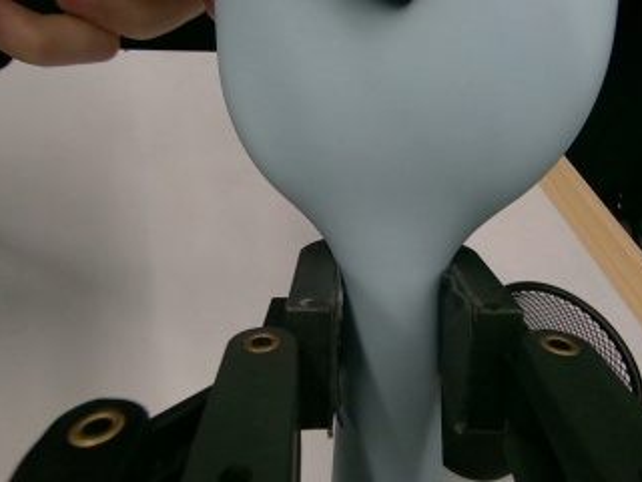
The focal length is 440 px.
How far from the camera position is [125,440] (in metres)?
0.054

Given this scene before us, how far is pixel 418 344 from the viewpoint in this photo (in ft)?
0.276

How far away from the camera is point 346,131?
0.073 metres

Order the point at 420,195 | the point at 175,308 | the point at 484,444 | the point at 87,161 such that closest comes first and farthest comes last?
the point at 420,195, the point at 484,444, the point at 175,308, the point at 87,161

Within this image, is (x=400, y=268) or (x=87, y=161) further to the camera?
(x=87, y=161)

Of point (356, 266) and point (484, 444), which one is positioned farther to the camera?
point (484, 444)

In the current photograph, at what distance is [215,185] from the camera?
36.2cm

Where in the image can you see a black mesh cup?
(574,322)

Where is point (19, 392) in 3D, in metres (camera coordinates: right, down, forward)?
(-0.169, 0.085, 0.251)

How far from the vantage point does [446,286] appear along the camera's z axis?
81 millimetres

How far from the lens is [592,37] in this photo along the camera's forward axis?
0.067m

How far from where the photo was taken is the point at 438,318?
0.085 m

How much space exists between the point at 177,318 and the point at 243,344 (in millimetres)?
242

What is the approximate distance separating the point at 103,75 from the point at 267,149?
40.6 centimetres

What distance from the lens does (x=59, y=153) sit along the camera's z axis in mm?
350

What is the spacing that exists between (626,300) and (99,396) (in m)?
0.439

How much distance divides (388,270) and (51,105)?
15.69 inches

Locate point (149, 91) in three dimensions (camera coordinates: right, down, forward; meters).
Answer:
(-0.159, -0.139, 0.411)
